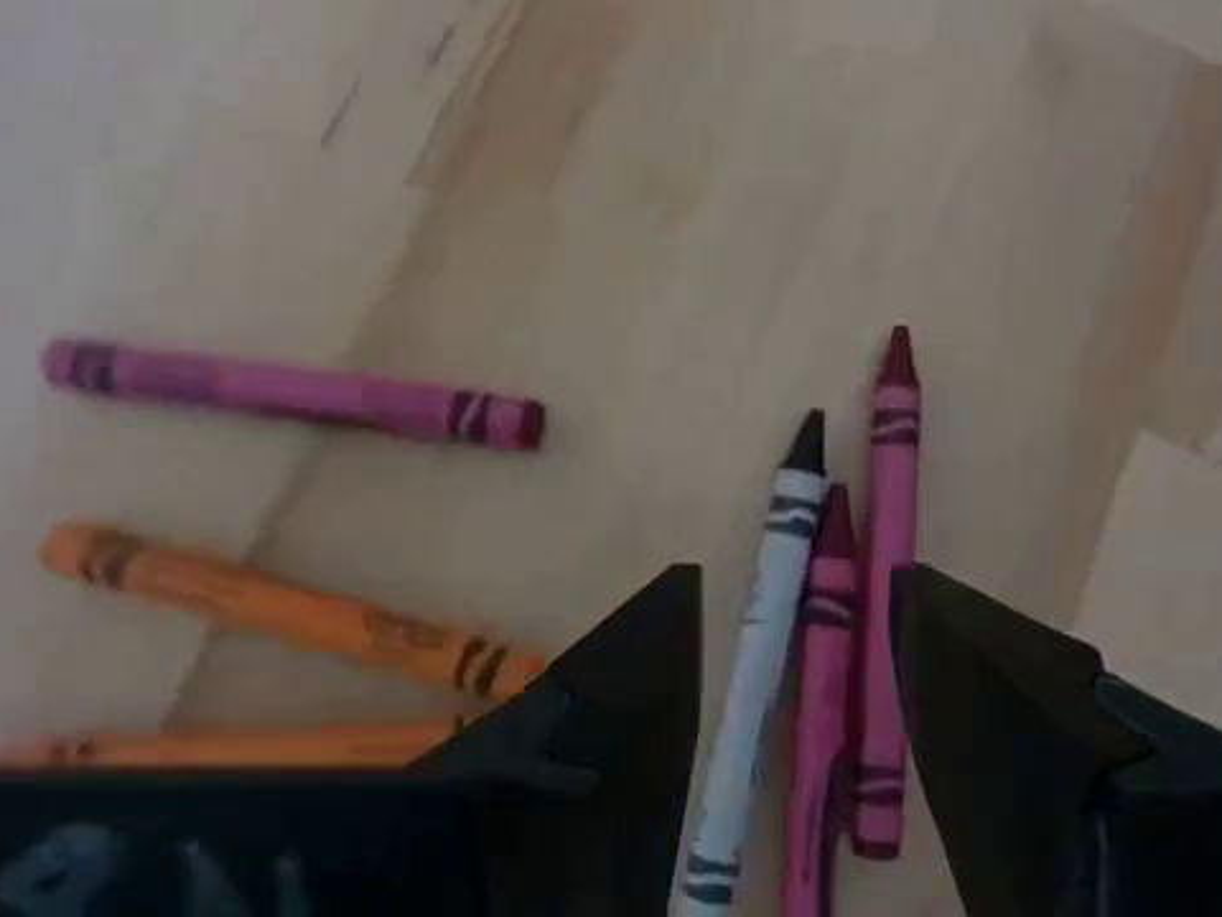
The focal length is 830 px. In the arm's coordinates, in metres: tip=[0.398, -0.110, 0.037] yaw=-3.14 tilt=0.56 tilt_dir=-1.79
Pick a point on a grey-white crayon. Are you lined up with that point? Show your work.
Grey-white crayon: pixel (798, 482)
Spot straight below the gripper: (769, 614)
Gap right in the image ≈ 0.004 m
Gap up in the image ≈ 0.022 m
Image right, in the arm's axes = (cos(yaw), sin(yaw)) = (cos(-3.14), sin(-3.14)) = (-1.000, -0.002)
Image up, in the arm's axes = (-sin(yaw), cos(yaw)) = (0.002, -1.000)
Move = gap right · image right + gap up · image up = 0.004 · (-1.000, -0.002) + 0.022 · (0.002, -1.000) = (-0.004, -0.022) m
Target = tip + move = (0.398, -0.110) + (-0.004, -0.022) = (0.394, -0.132) m
Length of the move = √((-0.004)² + (-0.022)²) = 0.022 m
Lined up (within 0.02 m)? 0.022 ≥ 0.02, so no
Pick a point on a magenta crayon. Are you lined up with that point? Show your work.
Magenta crayon: pixel (120, 370)
Spot straight below the gripper: (769, 614)
Gap right in the image ≈ -0.108 m
Gap up in the image ≈ 0.038 m
Image right, in the arm's axes = (cos(yaw), sin(yaw)) = (cos(-3.14), sin(-3.14)) = (-1.000, -0.002)
Image up, in the arm's axes = (-sin(yaw), cos(yaw)) = (0.002, -1.000)
Move = gap right · image right + gap up · image up = -0.108 · (-1.000, -0.002) + 0.038 · (0.002, -1.000) = (0.108, -0.038) m
Target = tip + move = (0.398, -0.110) + (0.108, -0.038) = (0.506, -0.148) m
Length of the move = √(0.108² + (-0.038)²) = 0.114 m
Lined up (within 0.02 m)? 0.114 ≥ 0.02, so no
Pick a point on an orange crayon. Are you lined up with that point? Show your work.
Orange crayon: pixel (339, 625)
Spot straight below the gripper: (769, 614)
Gap right in the image ≈ -0.070 m
Gap up in the image ≈ -0.003 m
Image right, in the arm's axes = (cos(yaw), sin(yaw)) = (cos(-3.14), sin(-3.14)) = (-1.000, -0.002)
Image up, in the arm's axes = (-sin(yaw), cos(yaw)) = (0.002, -1.000)
Move = gap right · image right + gap up · image up = -0.070 · (-1.000, -0.002) + (-0.003) · (0.002, -1.000) = (0.070, 0.003) m
Target = tip + move = (0.398, -0.110) + (0.070, 0.003) = (0.468, -0.107) m
Length of the move = √(0.070² + 0.003²) = 0.070 m
Lined up (within 0.02 m)? 0.070 ≥ 0.02, so no
